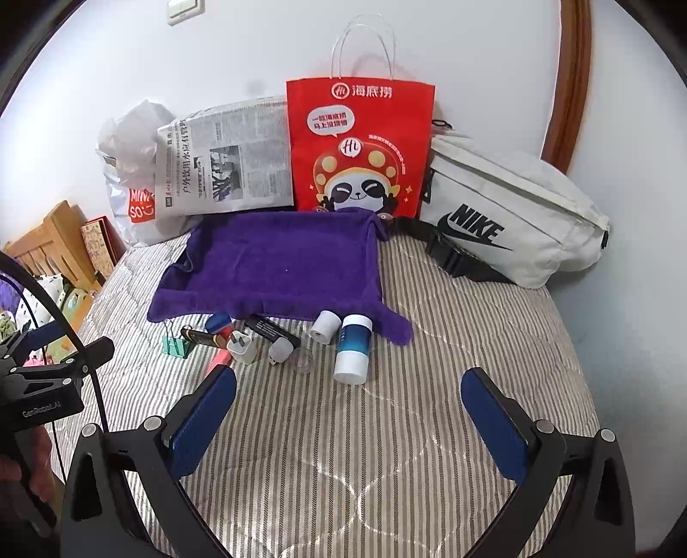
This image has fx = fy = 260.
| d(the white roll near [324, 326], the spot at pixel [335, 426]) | 11 cm |
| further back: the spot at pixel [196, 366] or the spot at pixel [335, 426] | the spot at pixel [196, 366] |
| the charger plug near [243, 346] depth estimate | 29 cm |
